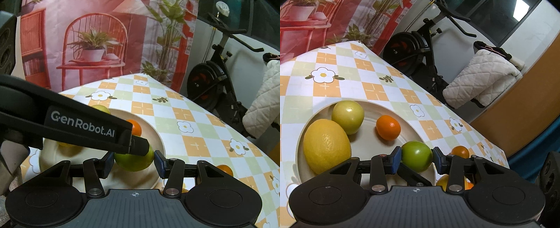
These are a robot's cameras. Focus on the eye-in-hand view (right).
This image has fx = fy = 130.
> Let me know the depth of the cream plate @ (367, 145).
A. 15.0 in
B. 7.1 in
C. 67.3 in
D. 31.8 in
B
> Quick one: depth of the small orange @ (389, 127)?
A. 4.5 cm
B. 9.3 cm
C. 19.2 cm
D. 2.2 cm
C
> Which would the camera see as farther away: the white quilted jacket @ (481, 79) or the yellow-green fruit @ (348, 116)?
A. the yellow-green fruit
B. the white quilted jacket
B
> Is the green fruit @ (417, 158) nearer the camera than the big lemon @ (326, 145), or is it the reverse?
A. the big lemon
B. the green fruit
A
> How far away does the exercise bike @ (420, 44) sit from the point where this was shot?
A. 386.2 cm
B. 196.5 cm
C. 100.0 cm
C
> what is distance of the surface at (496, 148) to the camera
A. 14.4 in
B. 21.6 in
B
